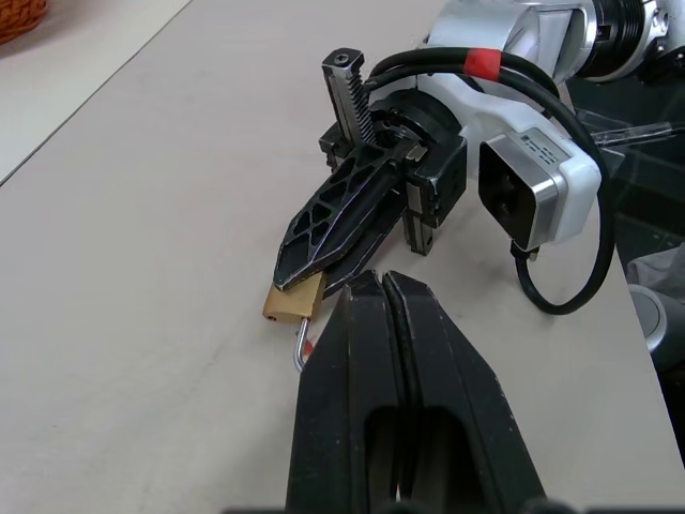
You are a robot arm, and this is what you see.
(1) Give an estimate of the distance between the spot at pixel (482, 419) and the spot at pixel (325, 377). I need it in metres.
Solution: The distance is about 0.023 metres.
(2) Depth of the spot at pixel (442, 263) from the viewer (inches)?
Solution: The camera is 9.4 inches from the spot at pixel (442, 263).
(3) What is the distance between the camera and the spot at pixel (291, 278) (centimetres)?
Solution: Its depth is about 17.3 centimetres.
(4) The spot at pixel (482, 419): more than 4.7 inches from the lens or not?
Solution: no
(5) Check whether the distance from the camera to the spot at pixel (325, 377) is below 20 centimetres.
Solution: yes
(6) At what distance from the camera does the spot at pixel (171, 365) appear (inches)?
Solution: Somewhere near 7.9 inches.
